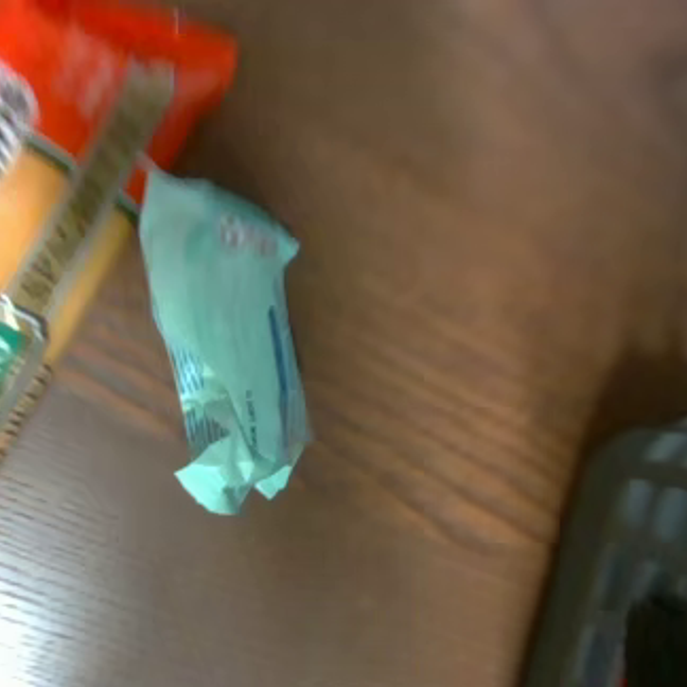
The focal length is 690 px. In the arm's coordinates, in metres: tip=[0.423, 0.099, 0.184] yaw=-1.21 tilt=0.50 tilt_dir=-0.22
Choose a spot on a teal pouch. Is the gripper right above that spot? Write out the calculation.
Teal pouch: at (219, 251)
Going straight down, the gripper lands at: (153, 445)
Error right in the picture: about 0.018 m
Error up in the picture: about 0.072 m
Picture right, in the arm's axes = (cos(yaw), sin(yaw)) = (cos(-1.21), sin(-1.21)) = (0.353, -0.936)
Picture up, in the arm's axes = (-sin(yaw), cos(yaw)) = (0.936, 0.353)
Move = error right * picture right + error up * picture up = 0.018 * (0.353, -0.936) + 0.072 * (0.936, 0.353) = (0.074, 0.009) m
Target = tip + move = (0.423, 0.099) + (0.074, 0.009) = (0.497, 0.108) m
Distance to move = sqrt(0.074^2 + 0.009^2) = 0.075 m
Lined up (within 0.02 m)? 0.075 >= 0.02, so no
